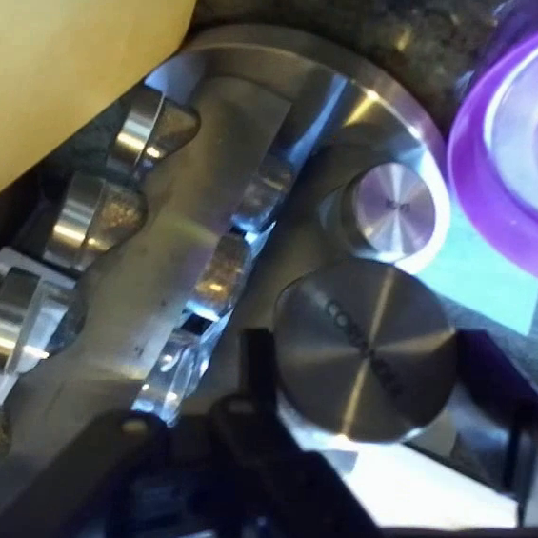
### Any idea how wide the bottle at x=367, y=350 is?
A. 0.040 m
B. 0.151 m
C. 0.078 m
A. 0.040 m

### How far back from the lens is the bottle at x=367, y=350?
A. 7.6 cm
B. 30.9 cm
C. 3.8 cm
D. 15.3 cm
D. 15.3 cm

